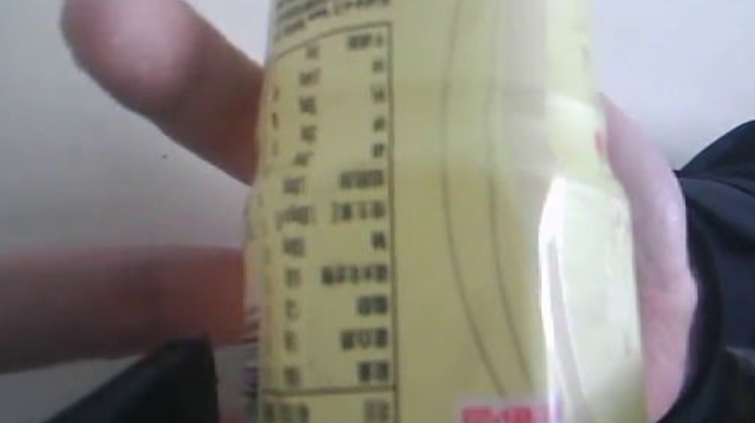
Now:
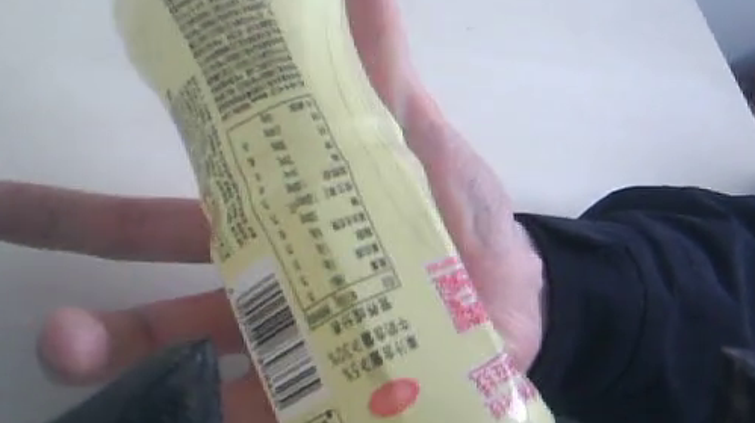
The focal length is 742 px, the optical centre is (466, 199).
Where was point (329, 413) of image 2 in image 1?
moved
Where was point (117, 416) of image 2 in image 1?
on the gripper
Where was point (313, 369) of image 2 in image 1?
moved
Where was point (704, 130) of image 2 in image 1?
out of view
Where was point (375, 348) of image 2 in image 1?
moved
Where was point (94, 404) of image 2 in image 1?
on the gripper
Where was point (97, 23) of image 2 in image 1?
out of view
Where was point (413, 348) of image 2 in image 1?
moved
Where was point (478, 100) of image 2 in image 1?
out of view
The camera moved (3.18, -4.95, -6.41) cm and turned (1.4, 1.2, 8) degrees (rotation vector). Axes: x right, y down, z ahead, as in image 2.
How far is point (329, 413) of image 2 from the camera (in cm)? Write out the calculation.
Match in image 1: it moved, so can't triangulate
Depth ≈ 12.5 cm
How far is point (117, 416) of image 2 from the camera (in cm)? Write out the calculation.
Match in image 1: it moves with the camera, so can't triangulate
Depth ≈ 8.9 cm
